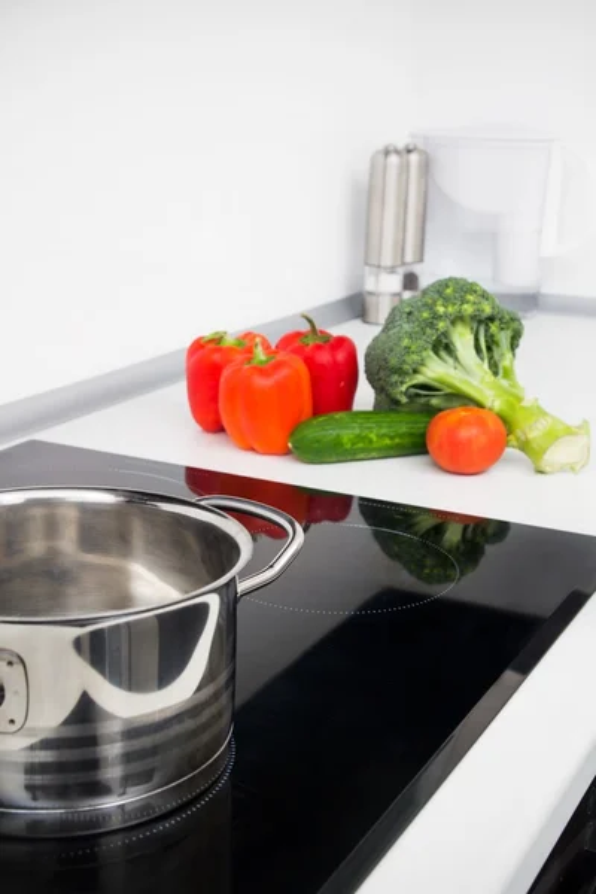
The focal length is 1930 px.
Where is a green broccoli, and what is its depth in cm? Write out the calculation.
Pixel: (467, 370)
Edges: (389, 313), (589, 456)
Size in pixels = √((589 - 389)² + (456 - 313)²) = 246 px
Physical size ≈ 21.6 cm
Depth = focal length × physical size / size in pixels = 1930 × 21.6 / 246 = 169.5 cm
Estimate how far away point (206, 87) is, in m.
1.94
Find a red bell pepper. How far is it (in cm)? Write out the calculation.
Pixel: (264, 400)
Edges: (252, 449), (276, 352)
Size in pixels = √((276 - 252)² + (449 - 352)²) = 100 px
Physical size ≈ 8.6 cm
Depth = focal length × physical size / size in pixels = 1930 × 8.6 / 100 = 166.0 cm
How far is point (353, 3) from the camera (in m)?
2.25
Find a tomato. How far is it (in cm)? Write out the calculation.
Pixel: (467, 440)
Edges: (426, 441), (505, 438)
Size in pixels = √((505 - 426)² + (441 - 438)²) = 79 px
Physical size ≈ 6.6 cm
Depth = focal length × physical size / size in pixels = 1930 × 6.6 / 79 = 161.2 cm
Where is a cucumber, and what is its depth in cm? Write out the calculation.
Pixel: (361, 435)
Edges: (289, 441), (426, 428)
Size in pixels = √((426 - 289)² + (441 - 428)²) = 138 px
Physical size ≈ 11.8 cm
Depth = focal length × physical size / size in pixels = 1930 × 11.8 / 138 = 165.0 cm
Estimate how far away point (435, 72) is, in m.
2.47
